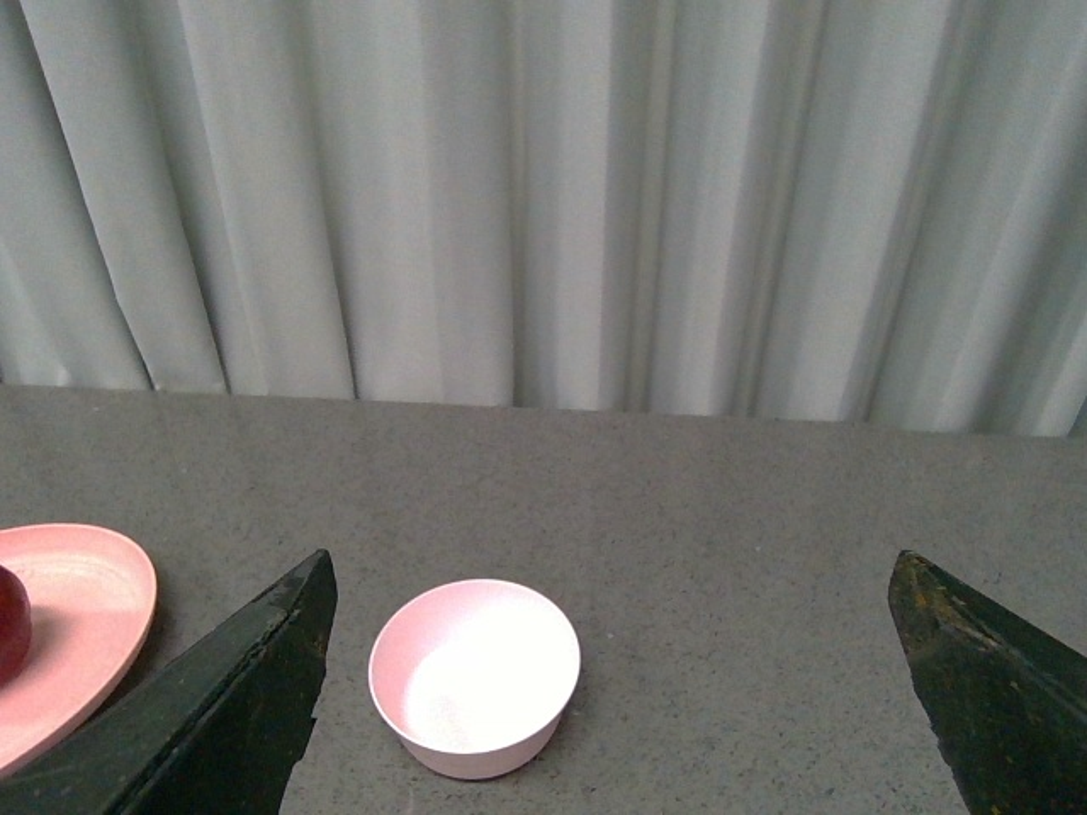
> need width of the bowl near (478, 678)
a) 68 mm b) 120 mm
b
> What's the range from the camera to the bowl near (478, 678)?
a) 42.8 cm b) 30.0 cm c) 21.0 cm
a
